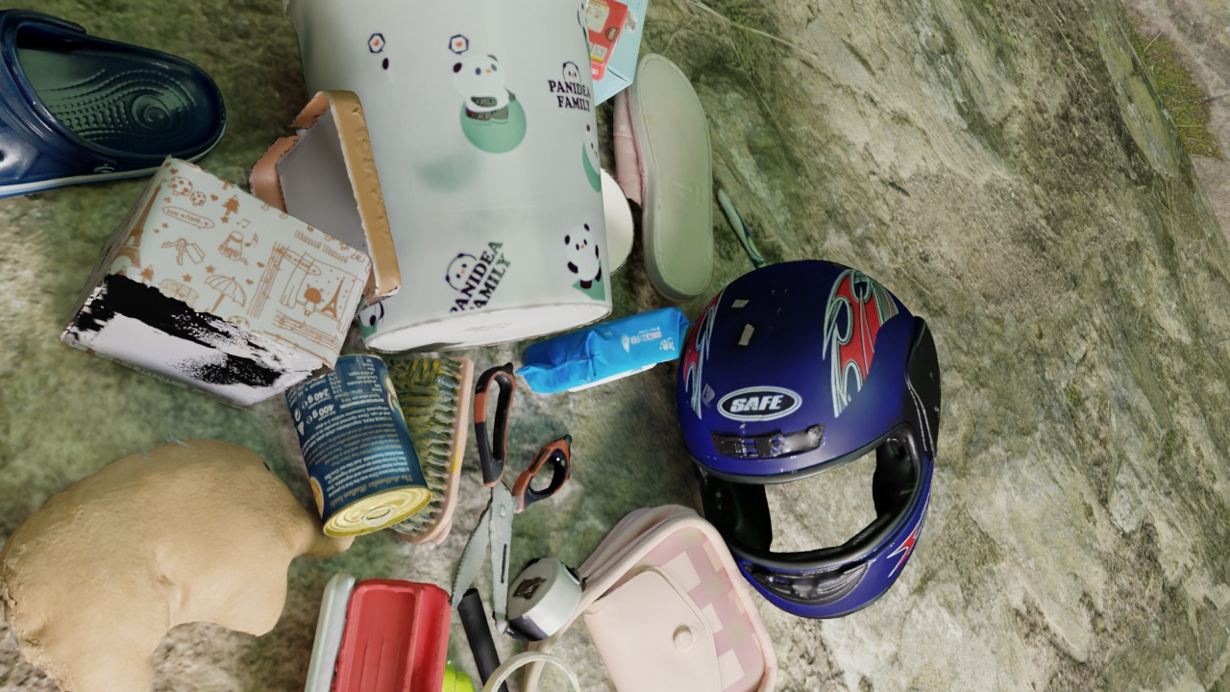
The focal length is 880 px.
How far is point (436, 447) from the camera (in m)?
0.656
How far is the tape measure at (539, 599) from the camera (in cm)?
72.0
